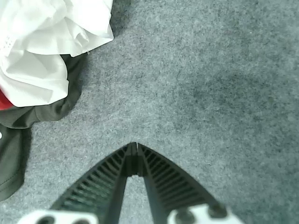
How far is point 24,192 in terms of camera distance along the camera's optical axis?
23.3 cm

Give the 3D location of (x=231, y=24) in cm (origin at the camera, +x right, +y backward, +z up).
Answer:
(7.9, -20.3, 8.5)

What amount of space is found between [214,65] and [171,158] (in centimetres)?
10.0

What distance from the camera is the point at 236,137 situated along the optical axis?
0.667 ft

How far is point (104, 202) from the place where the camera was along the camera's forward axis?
8.3 cm

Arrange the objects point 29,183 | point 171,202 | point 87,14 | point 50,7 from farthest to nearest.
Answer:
point 29,183 → point 87,14 → point 50,7 → point 171,202

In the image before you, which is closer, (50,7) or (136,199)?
(50,7)

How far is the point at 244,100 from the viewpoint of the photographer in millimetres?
203

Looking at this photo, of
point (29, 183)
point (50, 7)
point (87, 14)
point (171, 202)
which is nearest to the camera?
point (171, 202)

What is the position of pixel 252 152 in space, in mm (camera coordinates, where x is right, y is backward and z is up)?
(99, -201, -38)

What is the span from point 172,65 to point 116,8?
83 mm

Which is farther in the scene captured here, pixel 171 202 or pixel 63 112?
pixel 63 112

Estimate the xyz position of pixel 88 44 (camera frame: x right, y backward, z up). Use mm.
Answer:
(-58, -201, 65)

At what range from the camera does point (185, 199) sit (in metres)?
0.083

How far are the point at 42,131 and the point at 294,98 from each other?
25.5cm

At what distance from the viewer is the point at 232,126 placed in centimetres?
20.4

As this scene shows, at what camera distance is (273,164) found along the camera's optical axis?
0.199 metres

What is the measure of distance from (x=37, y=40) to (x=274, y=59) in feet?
0.670

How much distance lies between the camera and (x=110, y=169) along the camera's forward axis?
10.4cm

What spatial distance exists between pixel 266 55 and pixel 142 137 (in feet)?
0.467

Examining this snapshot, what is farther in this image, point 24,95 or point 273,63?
point 273,63

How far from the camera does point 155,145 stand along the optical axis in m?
0.212

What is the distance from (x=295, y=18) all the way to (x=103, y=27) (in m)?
0.177
